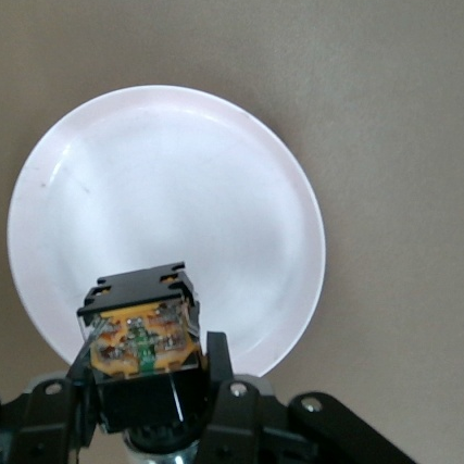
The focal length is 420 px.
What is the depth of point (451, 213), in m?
0.22
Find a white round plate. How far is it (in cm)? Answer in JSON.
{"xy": [154, 175], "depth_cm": 24.7}
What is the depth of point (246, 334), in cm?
24.7
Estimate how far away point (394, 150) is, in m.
0.23
